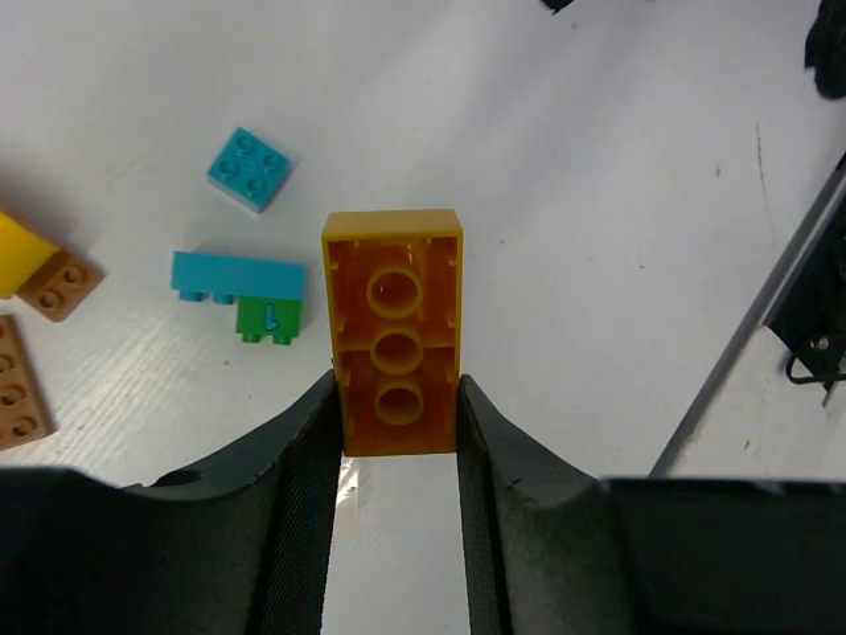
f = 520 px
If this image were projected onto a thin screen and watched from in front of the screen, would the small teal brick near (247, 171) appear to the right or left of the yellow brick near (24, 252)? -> right
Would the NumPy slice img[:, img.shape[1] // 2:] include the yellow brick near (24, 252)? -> no
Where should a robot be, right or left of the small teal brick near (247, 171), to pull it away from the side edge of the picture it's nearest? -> right
